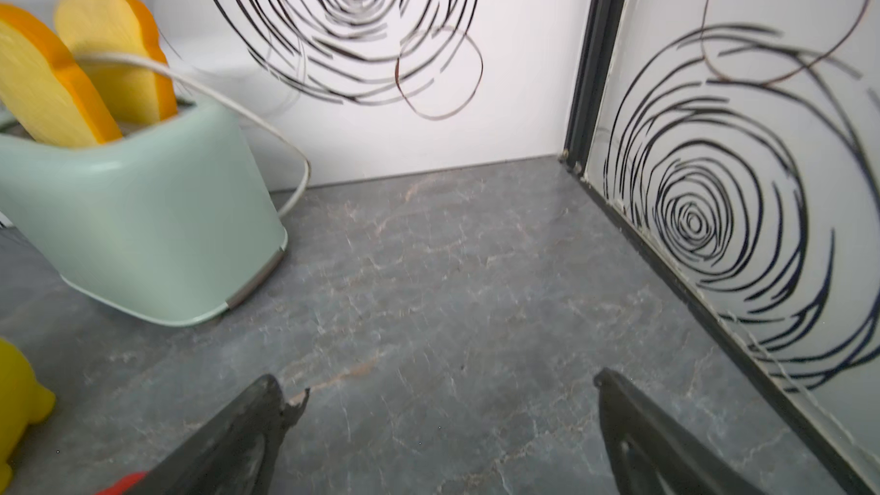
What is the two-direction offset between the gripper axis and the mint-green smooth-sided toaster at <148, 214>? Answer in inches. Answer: Move the gripper 8.1 inches to the left and 0.9 inches down.
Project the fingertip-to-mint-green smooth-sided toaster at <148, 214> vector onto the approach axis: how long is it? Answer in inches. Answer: 5.4 inches in the pointing direction.
